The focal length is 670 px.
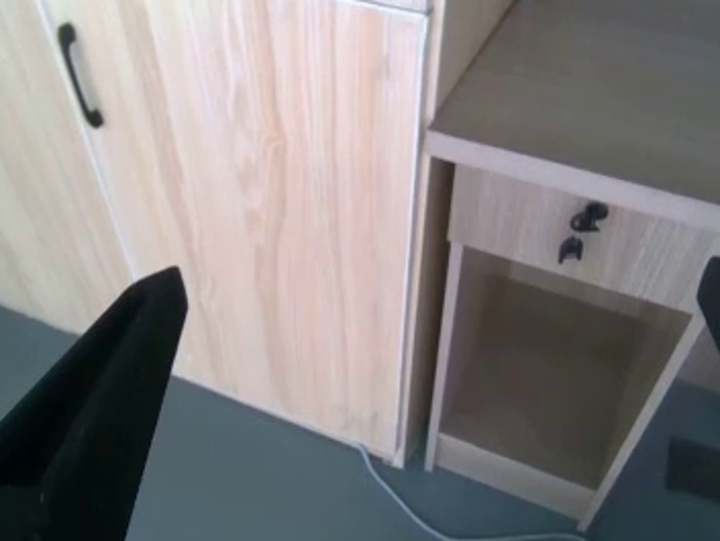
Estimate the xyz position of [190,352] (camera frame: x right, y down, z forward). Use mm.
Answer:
(-248, 121, 990)

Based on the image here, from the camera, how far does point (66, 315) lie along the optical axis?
1077 millimetres

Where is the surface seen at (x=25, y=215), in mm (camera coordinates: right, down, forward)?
(-454, -73, 932)

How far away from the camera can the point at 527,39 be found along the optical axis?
2.301 ft

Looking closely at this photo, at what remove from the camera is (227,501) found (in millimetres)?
972

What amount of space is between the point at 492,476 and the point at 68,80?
745 millimetres

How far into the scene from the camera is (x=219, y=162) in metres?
0.716

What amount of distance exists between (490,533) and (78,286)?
0.699 meters

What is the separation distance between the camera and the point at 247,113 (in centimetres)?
65.9

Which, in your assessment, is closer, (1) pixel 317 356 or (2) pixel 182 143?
(2) pixel 182 143

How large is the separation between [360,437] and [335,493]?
0.315 feet

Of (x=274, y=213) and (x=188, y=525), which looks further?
(x=188, y=525)

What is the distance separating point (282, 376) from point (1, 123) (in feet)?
1.525

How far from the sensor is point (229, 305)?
0.869 meters

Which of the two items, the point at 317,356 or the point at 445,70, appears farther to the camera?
the point at 317,356

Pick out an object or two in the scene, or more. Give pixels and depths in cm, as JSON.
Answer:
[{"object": "cabinet doors", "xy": [235, 160], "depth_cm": 70.5}]

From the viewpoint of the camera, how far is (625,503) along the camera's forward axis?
0.970m

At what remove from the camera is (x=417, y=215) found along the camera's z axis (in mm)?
662
